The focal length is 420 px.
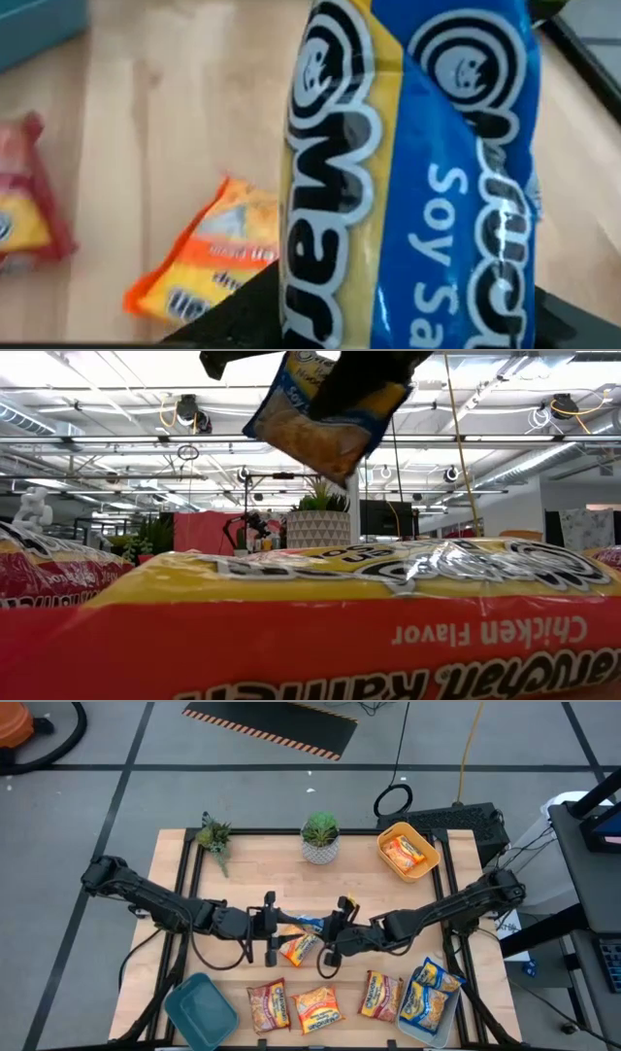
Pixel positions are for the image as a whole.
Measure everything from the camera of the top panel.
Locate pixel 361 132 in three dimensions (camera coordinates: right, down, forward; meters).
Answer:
(0.008, -0.006, 0.063)

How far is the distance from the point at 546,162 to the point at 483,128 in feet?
1.26

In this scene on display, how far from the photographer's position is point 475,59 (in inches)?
2.49

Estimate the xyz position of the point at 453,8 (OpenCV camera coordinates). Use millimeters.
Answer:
(22, -25, 63)

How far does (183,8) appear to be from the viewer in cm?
43.9

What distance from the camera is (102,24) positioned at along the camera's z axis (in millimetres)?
404

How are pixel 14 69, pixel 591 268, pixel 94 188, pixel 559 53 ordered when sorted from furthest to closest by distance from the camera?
pixel 559 53
pixel 14 69
pixel 591 268
pixel 94 188

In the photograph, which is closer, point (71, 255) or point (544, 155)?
point (71, 255)

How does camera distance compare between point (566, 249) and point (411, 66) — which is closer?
point (411, 66)

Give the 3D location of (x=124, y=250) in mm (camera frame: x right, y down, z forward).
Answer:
(-122, 50, 277)

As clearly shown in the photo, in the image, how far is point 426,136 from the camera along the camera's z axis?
0.06 metres

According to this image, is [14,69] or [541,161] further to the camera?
[541,161]

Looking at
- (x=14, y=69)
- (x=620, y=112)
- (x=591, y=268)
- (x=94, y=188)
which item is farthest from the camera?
(x=620, y=112)

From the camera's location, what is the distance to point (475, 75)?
2.51 inches

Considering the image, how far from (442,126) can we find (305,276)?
0.099 feet

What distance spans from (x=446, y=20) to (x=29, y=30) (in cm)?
37.7

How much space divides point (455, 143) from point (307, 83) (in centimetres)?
2.6

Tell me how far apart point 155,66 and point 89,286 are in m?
0.21

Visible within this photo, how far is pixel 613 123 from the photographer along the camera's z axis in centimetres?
44.6

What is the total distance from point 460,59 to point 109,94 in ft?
1.15

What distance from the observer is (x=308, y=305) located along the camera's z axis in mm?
62

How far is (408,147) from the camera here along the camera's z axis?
0.06 metres

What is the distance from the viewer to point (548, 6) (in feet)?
1.55
